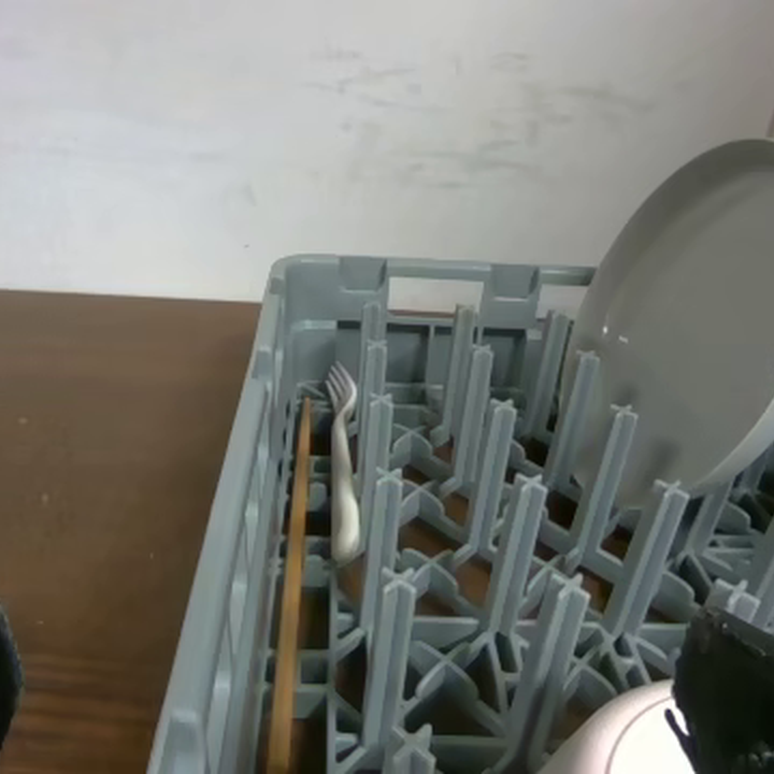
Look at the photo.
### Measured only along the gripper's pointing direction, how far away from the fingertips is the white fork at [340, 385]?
About 32.6 cm.

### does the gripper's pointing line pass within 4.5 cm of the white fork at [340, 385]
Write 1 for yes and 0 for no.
0

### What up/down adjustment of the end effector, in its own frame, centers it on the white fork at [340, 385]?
11.1 cm down.

